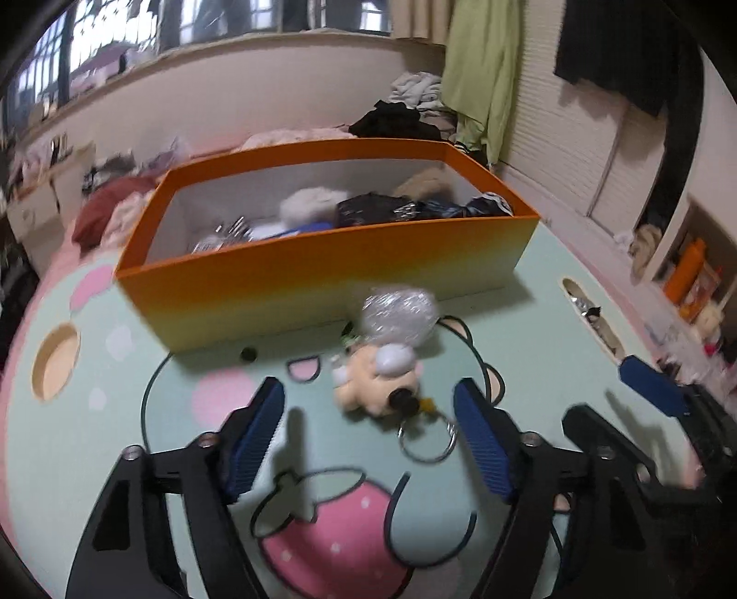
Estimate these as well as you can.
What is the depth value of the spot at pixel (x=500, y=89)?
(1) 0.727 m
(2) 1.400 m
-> 1
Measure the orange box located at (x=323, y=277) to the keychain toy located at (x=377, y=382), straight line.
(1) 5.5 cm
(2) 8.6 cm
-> 1
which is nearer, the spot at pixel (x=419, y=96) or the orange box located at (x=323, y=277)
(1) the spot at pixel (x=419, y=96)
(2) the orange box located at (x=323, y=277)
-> 2
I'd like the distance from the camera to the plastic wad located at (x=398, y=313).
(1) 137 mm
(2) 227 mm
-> 1
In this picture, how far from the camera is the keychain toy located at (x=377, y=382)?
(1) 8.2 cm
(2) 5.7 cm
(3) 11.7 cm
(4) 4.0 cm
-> 3
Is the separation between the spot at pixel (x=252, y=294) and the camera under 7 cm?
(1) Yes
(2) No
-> 2
